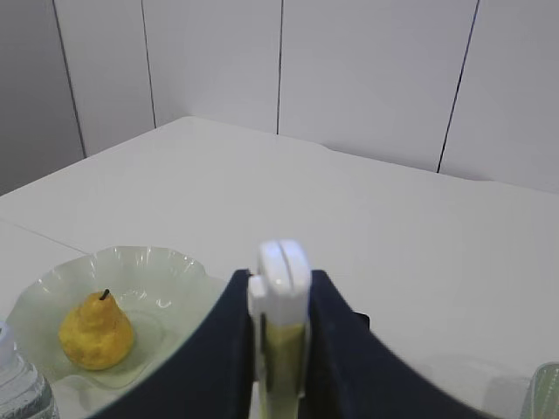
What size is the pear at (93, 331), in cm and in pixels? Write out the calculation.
Real span ≈ 7.2 cm
Edges: (77, 307), (116, 364)
Apparent span = √((116 - 77)² + (364 - 307)²) = 69 px
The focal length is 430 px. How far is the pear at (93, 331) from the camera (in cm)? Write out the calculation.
Distance from the camera = focal length · real span / apparent span = 430 · 7.2 / 69 = 44.9 cm
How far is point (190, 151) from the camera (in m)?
1.008
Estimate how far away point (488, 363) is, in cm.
49.0
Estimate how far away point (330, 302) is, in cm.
9.6
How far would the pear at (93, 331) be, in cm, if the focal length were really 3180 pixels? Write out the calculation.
Distance from the camera = focal length · real span / apparent span = 3180 · 7.2 / 69 = 331.8 cm
